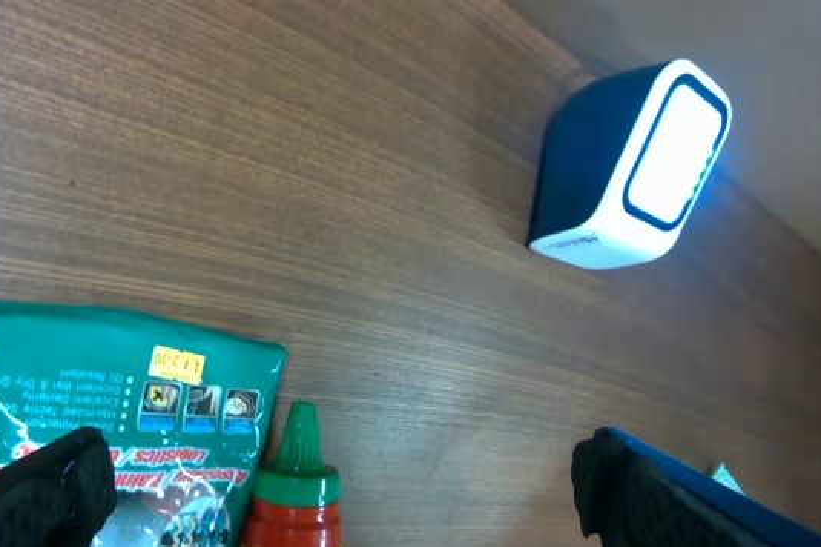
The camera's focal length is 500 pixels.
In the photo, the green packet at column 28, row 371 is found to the left of the gripper.
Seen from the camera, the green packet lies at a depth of 17.9 centimeters.
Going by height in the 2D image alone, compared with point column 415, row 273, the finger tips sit lower.
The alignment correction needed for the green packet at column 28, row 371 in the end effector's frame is 11.6 centimeters to the left and 3.7 centimeters down.
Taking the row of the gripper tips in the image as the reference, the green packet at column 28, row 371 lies above it.
